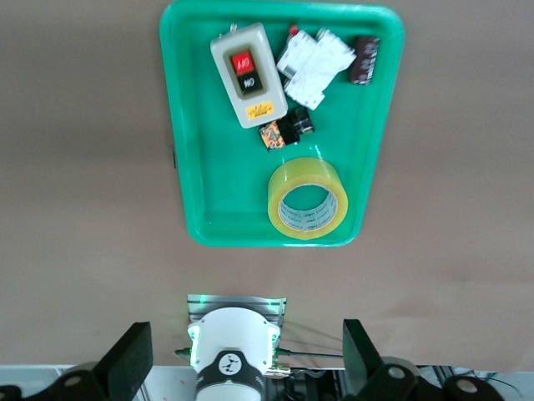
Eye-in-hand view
Does the tape roll seen at (312, 223) appear to the left or to the right of the green tray seen at (227, 167) in the frame?
A. left
B. right
B
Is the tape roll seen at (312, 223) narrow enough to go between the gripper's fingers at their full opening of 20 centimetres?
A. No
B. Yes
B
